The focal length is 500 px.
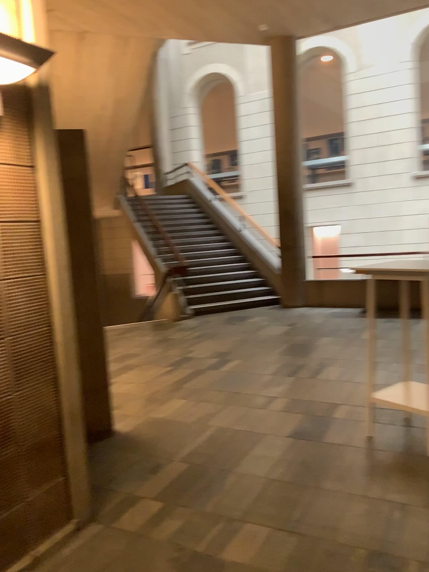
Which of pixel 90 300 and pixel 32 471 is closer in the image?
pixel 32 471

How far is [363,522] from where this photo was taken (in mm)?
2440

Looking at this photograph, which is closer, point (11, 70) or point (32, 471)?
point (11, 70)

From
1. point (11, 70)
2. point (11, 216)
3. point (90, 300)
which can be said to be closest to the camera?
point (11, 70)

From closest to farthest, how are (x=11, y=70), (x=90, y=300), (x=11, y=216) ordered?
(x=11, y=70) → (x=11, y=216) → (x=90, y=300)

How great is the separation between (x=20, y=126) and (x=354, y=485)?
2.55m

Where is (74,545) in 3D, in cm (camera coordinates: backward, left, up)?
(-240, 68, -126)

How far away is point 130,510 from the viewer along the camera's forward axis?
267 cm

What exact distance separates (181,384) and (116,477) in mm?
1832

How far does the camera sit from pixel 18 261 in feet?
7.34

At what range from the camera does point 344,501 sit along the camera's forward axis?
8.64 ft

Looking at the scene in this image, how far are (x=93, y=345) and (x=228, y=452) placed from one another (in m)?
1.25

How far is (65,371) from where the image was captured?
96.3 inches

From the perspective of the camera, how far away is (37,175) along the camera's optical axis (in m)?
2.33

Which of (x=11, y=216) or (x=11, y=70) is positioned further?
(x=11, y=216)

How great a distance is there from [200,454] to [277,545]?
3.50ft

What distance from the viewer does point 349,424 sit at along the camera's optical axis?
11.9ft

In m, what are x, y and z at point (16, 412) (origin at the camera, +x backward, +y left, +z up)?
(-2.22, 0.89, -0.57)

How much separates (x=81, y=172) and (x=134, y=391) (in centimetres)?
216

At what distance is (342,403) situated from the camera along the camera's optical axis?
404 centimetres

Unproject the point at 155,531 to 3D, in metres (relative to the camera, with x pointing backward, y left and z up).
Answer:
(-2.47, 0.29, -1.22)

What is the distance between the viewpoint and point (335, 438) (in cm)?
341

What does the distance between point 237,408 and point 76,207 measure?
2.05 metres
